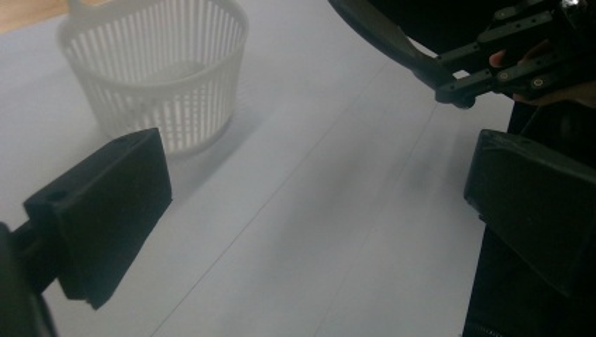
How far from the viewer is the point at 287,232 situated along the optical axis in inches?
10.36

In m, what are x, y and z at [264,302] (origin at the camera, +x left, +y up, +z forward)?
(0.025, -0.100, 0.228)

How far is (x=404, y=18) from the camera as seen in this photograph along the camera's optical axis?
1.842 ft

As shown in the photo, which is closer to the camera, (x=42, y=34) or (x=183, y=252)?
(x=183, y=252)

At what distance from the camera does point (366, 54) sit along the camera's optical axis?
443 millimetres

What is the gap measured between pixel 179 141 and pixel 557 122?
410mm

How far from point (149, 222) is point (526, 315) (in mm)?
341

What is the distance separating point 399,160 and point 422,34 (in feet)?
1.12

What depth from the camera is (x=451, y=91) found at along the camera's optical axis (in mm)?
242

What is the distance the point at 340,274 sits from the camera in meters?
0.26

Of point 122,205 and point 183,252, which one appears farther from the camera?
point 183,252

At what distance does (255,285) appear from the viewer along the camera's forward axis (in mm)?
233

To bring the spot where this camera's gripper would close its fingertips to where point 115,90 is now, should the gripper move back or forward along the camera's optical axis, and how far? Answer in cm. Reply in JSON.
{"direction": "forward", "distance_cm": 8.3}

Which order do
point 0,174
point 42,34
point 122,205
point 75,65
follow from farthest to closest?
point 42,34 → point 0,174 → point 75,65 → point 122,205

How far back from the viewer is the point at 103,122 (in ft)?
0.80

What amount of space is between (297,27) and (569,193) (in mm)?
426

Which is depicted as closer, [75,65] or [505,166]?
[505,166]

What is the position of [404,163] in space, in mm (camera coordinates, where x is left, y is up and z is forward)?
(-121, 6, 347)

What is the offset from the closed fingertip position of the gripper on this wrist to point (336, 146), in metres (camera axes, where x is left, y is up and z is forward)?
(-0.037, 0.019, 0.224)

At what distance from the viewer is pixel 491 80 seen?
23.6 cm

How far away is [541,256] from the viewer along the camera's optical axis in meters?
0.07

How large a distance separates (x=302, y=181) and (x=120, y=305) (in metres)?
0.17

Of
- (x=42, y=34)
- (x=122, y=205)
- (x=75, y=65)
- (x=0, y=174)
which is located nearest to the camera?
(x=122, y=205)

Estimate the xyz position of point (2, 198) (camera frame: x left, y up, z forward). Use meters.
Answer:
(0.211, -0.021, 0.217)

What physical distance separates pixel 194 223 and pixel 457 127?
1.176 ft

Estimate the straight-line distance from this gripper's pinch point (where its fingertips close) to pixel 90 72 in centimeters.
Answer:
16.3

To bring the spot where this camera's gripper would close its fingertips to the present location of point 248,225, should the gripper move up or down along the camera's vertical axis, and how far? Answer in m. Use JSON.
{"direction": "down", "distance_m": 0.052}
